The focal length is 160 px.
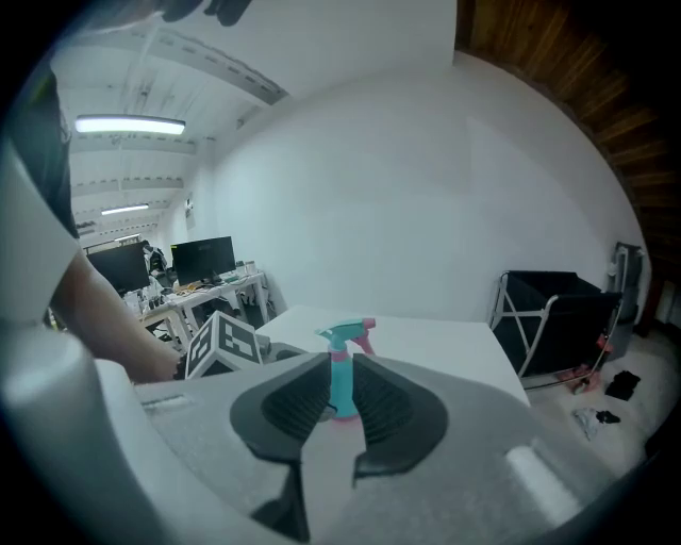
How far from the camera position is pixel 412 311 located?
3.972ft

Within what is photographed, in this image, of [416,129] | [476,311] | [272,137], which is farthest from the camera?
[272,137]

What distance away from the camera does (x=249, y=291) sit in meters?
1.611

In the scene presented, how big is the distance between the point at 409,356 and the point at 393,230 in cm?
92.3

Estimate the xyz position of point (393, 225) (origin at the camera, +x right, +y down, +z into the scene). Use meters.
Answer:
(0.371, -0.341, 1.104)

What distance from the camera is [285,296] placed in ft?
5.554

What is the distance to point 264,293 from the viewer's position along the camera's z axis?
1691 mm

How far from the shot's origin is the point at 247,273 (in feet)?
4.909

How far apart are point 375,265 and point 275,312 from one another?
1334 mm

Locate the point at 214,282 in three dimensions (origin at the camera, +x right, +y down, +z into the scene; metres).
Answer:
(-1.190, 0.096, 1.272)

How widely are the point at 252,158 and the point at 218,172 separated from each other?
77.9 cm

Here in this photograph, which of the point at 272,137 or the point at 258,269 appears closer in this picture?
the point at 272,137

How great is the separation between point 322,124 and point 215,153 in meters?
1.828

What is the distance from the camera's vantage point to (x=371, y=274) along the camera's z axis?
1.261 meters

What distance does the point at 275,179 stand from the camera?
1.379 m

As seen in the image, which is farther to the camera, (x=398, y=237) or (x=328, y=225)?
(x=328, y=225)

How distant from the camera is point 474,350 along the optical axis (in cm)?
34.1

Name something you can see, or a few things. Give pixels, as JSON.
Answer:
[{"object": "bottle", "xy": [341, 386]}]
